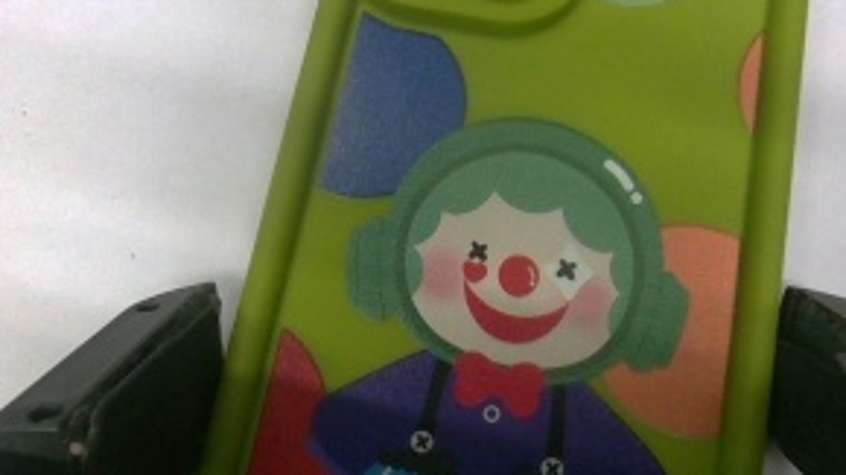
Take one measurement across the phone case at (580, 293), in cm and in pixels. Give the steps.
True span ≈ 7.4 cm
Endpoints: (255, 262), (775, 312)
Span in pixels = √((775 − 255)² + (312 − 262)²) = 522 px
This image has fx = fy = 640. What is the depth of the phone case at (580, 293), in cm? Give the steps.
Depth = focal length × true span ÷ span in pixels = 640 × 7.4 ÷ 522 = 9.1 cm
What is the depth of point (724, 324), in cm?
9.2
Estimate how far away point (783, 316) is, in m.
0.087
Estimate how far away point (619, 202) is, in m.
0.095
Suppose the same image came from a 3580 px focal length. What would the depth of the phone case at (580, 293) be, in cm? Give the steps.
Depth = focal length × true span ÷ span in pixels = 3580 × 7.4 ÷ 522 = 50.8 cm
